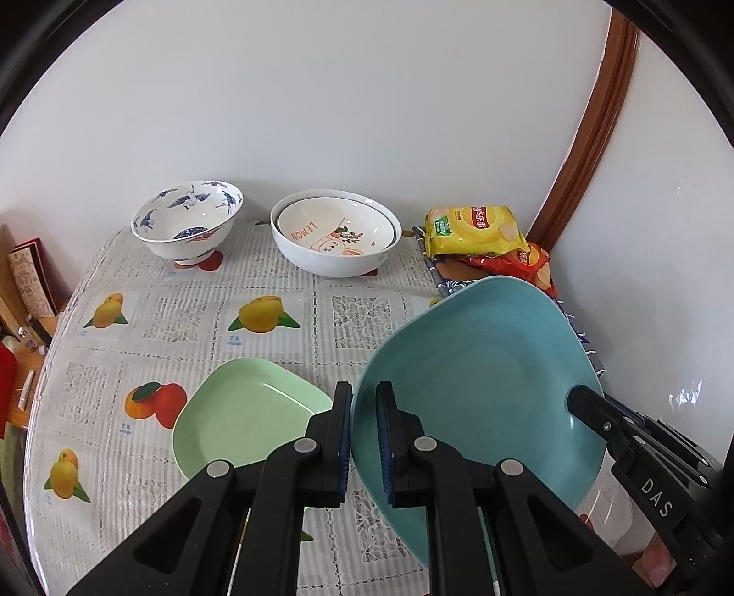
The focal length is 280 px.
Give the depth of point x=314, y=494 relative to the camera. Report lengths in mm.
65 millimetres.
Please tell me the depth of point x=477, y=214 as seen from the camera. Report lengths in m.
0.450 metres.
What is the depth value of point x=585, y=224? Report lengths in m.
0.481 metres.
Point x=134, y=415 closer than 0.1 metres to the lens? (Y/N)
N.
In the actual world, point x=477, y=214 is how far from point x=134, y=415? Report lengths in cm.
58.7 centimetres.
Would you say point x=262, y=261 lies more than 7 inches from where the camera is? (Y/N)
Y.
